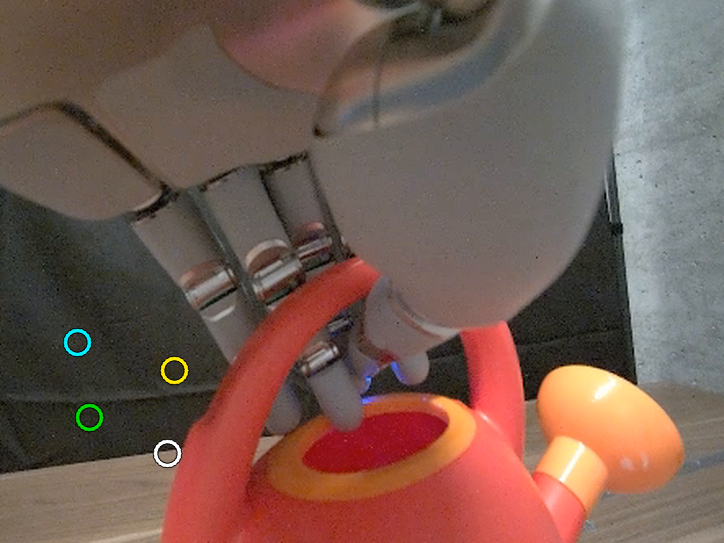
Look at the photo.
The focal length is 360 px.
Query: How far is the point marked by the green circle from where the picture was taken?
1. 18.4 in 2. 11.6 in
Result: 1
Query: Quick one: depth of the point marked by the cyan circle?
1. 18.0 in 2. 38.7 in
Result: 1
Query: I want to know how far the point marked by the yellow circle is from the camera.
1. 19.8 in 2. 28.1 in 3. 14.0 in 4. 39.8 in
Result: 1
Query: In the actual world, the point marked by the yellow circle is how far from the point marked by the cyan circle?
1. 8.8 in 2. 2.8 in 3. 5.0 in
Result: 3
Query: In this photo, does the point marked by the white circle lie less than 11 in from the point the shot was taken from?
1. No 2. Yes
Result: 1
